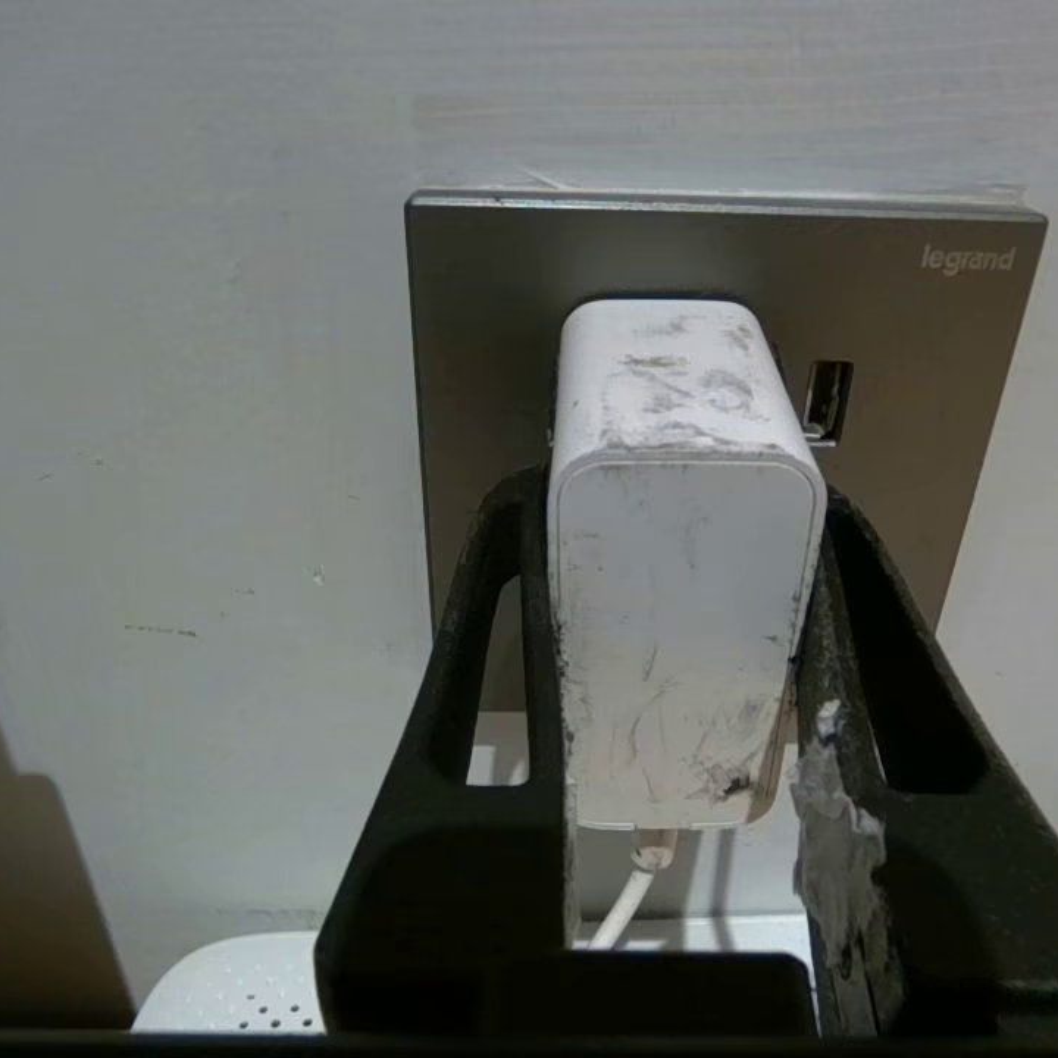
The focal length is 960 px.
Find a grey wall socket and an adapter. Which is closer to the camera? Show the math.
Grey wall socket: pixel (722, 279), depth: about 13.3 cm
Adapter: pixel (685, 589), depth: about 10.7 cm
Compare the depths: 10.7 < 13.3
Closer: adapter
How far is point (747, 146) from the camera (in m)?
0.132
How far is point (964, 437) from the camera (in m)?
0.147
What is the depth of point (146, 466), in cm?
15.4
